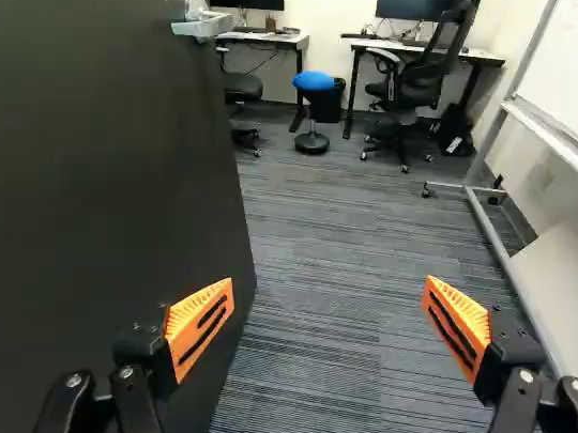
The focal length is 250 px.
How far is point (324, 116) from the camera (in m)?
2.740
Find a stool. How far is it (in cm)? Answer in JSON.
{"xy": [313, 80], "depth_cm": 182.8}
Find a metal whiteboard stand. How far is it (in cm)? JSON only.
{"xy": [465, 185], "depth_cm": 175.9}
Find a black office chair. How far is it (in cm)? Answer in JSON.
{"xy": [425, 78], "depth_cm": 177.1}
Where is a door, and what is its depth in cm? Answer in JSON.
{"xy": [89, 172], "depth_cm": 29.3}
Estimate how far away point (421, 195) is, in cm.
184.9
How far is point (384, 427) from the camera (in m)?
0.835
